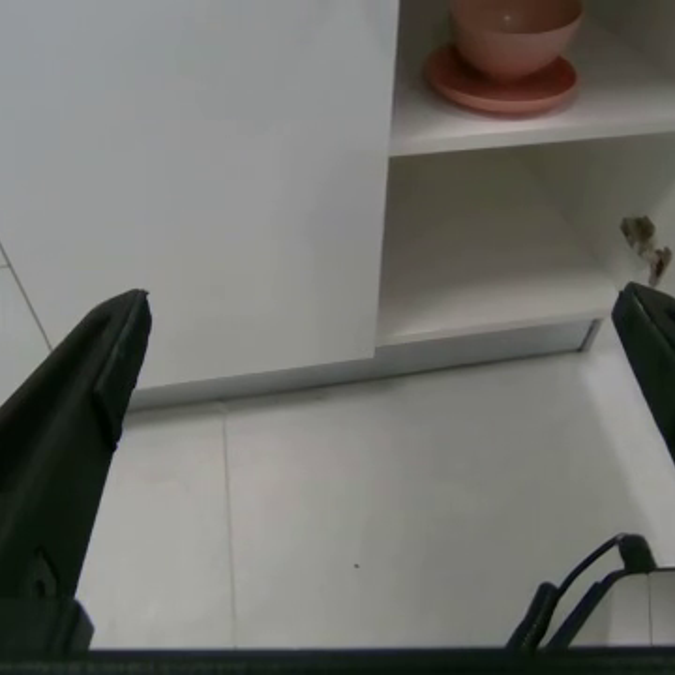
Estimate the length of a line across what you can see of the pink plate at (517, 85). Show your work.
Physical size ≈ 16.5 cm
Edge pixels: (426, 74), (575, 92)
Apparent size = √((575 − 426)² + (92 − 74)²) = 150 px
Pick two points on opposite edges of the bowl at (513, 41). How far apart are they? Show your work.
Physical size ≈ 12.0 cm
Edge pixels: (456, 41), (569, 41)
Apparent size = 569 − 456 = 113 px
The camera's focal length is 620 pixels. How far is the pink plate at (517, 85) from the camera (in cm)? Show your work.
Depth = focal length × physical size ÷ apparent size = 620 × 16.5 ÷ 150 = 68.2 cm
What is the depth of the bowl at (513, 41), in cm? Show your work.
Depth = focal length × physical size ÷ apparent size = 620 × 12.0 ÷ 113 = 65.8 cm
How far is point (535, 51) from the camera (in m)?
0.665
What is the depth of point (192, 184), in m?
0.609
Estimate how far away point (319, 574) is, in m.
0.750
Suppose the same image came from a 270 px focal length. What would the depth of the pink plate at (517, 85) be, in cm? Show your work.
Depth = focal length × physical size ÷ apparent size = 270 × 16.5 ÷ 150 = 29.7 cm
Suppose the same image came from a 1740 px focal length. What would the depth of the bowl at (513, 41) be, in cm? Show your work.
Depth = focal length × physical size ÷ apparent size = 1740 × 12.0 ÷ 113 = 184.8 cm
